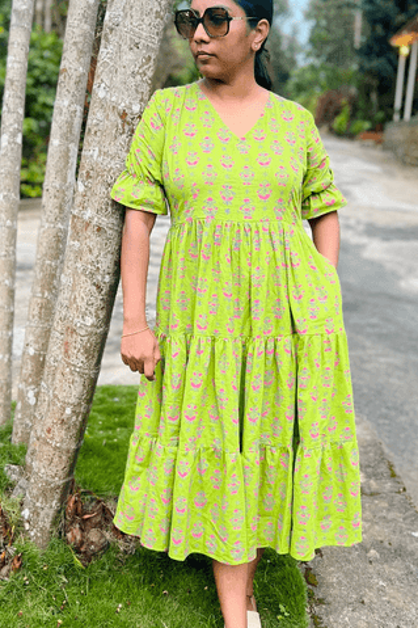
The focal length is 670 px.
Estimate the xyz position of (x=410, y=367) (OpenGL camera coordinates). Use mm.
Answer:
(1405, -375, -4673)

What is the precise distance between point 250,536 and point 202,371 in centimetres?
51

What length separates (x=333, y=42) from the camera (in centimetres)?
2702

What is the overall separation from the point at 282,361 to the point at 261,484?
381mm

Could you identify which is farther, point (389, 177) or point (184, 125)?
point (389, 177)

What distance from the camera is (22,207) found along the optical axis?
9.84 meters

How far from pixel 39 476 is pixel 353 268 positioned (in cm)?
557

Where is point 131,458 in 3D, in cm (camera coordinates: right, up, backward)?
(-23, -42, -195)

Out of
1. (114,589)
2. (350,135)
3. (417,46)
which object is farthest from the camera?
(350,135)

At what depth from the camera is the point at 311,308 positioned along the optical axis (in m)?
1.84

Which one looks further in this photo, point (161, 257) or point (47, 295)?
point (47, 295)

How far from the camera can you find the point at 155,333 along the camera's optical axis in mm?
1911

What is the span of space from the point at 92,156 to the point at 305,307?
72 centimetres

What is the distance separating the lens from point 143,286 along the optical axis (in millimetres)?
1796

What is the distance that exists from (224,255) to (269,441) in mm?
545

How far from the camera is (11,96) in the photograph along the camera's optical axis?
2558mm

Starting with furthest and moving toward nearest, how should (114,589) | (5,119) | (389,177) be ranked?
(389,177) > (5,119) > (114,589)

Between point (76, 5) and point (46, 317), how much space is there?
1054 millimetres

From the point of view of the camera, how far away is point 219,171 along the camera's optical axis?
1.74 meters

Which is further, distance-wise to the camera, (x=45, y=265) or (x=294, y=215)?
(x=45, y=265)

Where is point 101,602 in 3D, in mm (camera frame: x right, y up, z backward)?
(-339, -909, -2089)

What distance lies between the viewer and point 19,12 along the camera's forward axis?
2.50 meters

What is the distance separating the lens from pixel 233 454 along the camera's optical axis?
5.97ft
